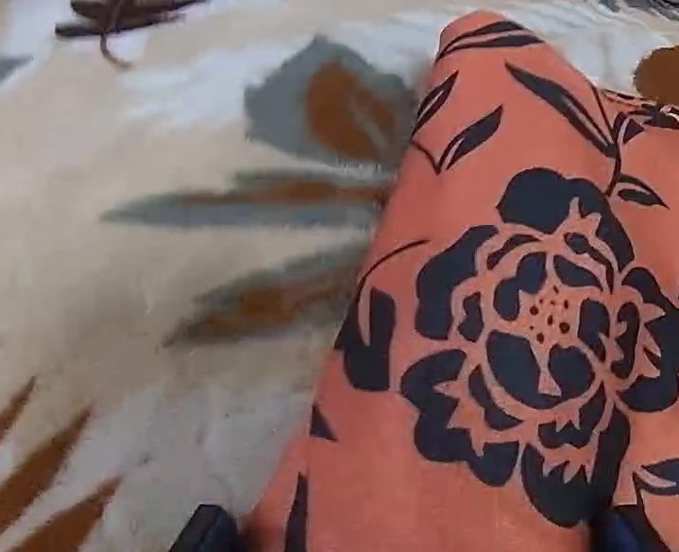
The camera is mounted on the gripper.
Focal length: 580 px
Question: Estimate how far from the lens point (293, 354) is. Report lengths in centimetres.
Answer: 14.0 centimetres

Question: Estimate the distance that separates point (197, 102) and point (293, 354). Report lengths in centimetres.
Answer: 10.6 centimetres

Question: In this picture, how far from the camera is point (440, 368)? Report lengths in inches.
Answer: 4.1 inches

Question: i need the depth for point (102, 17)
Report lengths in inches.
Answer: 9.6 inches

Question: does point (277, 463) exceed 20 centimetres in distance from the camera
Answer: no

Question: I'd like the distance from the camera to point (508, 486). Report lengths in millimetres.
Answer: 92 millimetres

